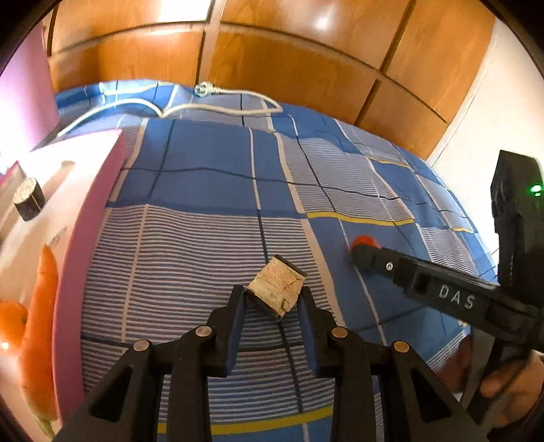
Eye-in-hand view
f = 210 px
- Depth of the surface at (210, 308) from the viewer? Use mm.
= 113
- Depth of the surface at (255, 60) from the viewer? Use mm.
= 293
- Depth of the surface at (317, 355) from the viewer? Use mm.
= 68
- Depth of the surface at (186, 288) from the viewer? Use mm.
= 116
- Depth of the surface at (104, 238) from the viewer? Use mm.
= 115
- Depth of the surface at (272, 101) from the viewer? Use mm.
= 307
